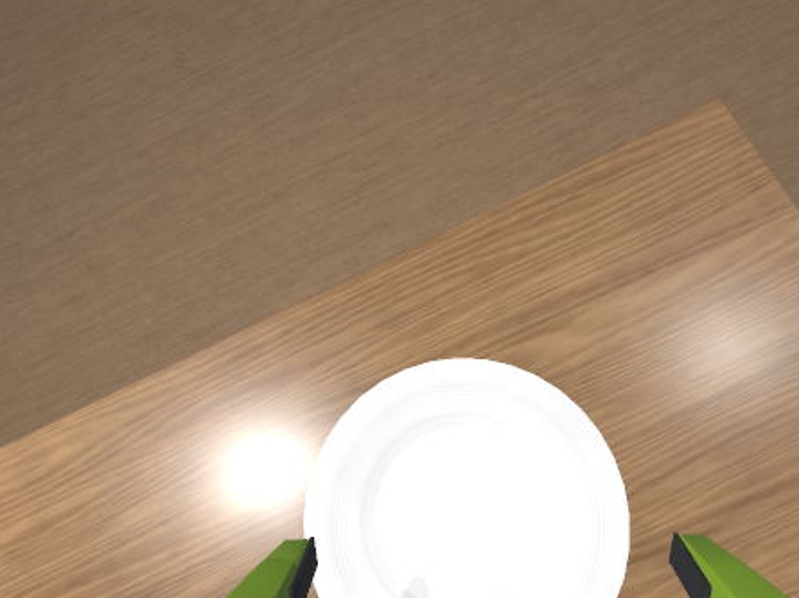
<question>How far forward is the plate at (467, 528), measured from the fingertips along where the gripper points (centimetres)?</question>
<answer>15.6 cm</answer>
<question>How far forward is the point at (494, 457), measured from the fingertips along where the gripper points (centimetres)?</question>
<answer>17.9 cm</answer>
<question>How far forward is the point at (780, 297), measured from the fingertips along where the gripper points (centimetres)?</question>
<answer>22.3 cm</answer>
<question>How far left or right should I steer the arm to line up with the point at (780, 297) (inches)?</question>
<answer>right 8.5 in</answer>
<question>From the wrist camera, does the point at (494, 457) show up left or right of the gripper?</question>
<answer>right</answer>
